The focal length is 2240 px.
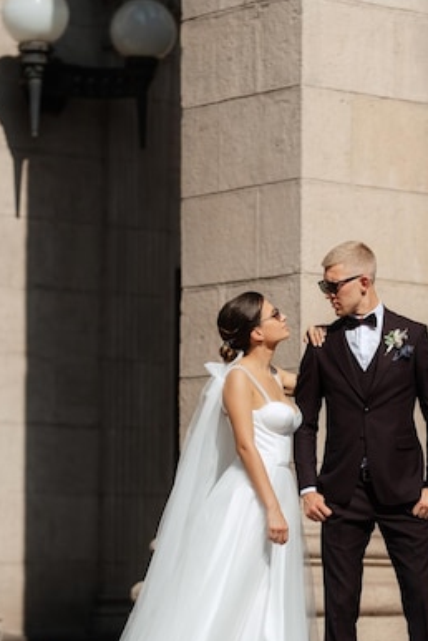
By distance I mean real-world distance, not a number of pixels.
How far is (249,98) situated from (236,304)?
3.61m

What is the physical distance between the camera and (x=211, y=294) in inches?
545

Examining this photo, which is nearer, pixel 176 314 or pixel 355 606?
pixel 355 606

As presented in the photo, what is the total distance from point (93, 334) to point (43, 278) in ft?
2.32

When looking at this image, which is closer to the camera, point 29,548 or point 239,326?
point 239,326

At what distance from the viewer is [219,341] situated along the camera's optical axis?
1370 cm

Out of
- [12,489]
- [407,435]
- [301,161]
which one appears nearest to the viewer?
[407,435]

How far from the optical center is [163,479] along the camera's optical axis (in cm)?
1980

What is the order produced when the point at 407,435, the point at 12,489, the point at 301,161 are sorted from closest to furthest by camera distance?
the point at 407,435, the point at 301,161, the point at 12,489

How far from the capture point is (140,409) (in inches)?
777

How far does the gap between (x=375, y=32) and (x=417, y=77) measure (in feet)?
1.36

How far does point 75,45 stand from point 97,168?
1091mm

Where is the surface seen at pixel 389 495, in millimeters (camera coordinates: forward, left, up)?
(10084, -790, -790)

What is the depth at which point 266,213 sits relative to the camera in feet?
44.4

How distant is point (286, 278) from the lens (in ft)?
43.6

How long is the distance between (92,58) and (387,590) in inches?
308

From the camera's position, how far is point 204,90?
14.1 m

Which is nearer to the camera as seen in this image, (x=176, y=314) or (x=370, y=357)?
(x=370, y=357)

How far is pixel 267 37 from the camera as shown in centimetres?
1371

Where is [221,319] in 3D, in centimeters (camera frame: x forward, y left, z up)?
(1045, -3, 0)

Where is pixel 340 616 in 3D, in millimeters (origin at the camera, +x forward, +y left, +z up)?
(10171, -578, -1348)

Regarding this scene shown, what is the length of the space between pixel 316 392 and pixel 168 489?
31.8 ft

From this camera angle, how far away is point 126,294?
19802 mm
